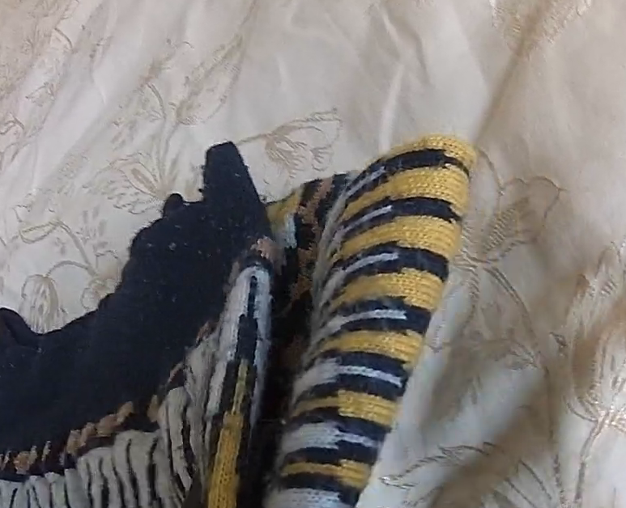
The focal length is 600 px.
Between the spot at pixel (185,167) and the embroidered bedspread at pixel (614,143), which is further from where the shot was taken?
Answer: the spot at pixel (185,167)
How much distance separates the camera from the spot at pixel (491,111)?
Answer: ~19.1 cm
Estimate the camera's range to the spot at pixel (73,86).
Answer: ~44.3 cm
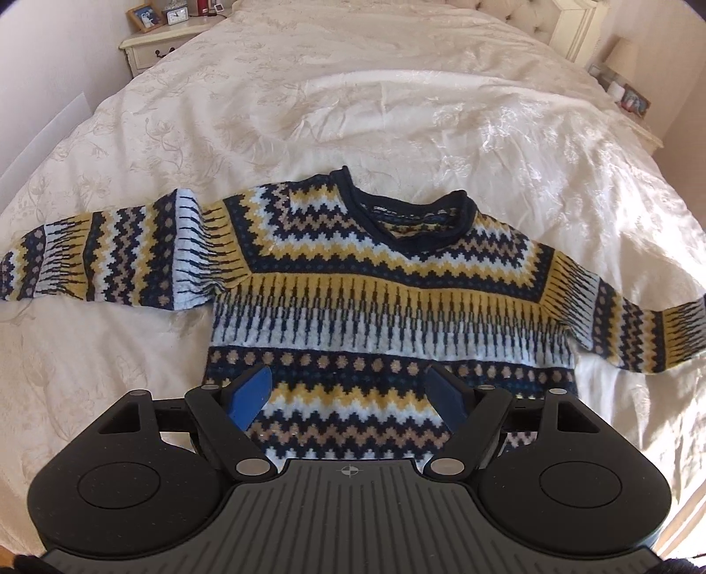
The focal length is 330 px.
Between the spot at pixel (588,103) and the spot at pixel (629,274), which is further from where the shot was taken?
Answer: the spot at pixel (588,103)
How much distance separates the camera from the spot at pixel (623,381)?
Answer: ~31.0 cm
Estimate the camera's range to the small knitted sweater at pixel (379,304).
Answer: ~33.0 cm
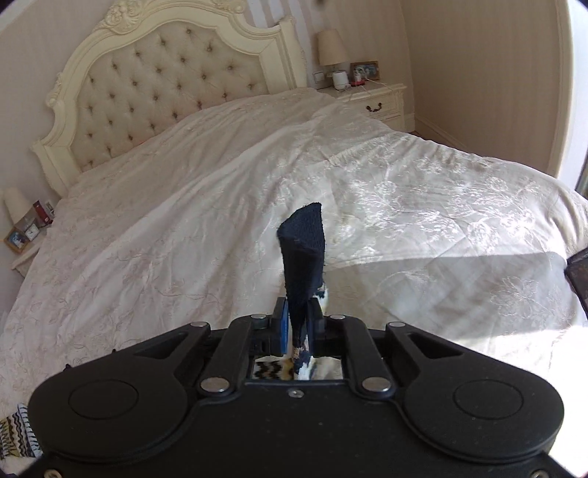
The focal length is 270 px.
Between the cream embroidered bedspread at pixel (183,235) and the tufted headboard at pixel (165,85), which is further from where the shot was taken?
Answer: the tufted headboard
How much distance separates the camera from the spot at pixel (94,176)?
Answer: ~115.6 cm
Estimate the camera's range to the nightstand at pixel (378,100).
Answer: ~145.2 cm
